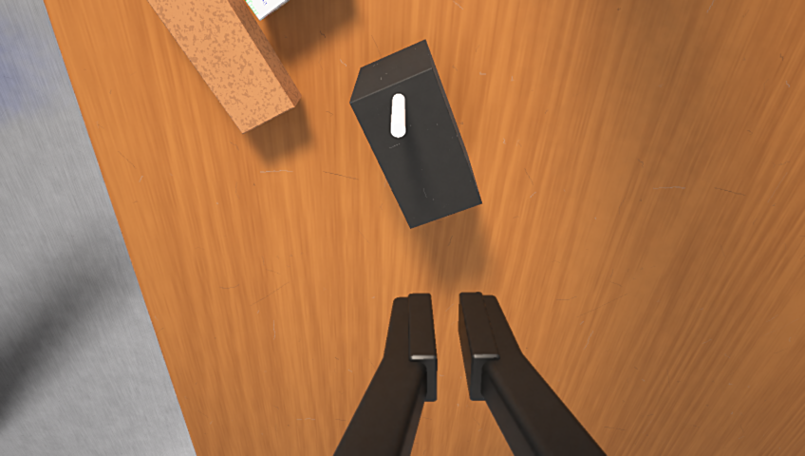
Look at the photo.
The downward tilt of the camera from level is 58°.
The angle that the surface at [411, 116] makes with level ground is 0°.
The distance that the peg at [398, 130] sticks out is 1.7 in.
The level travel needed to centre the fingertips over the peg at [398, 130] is 1.1 in.
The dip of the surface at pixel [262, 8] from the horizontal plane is 0°.
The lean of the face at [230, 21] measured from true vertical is 90°.
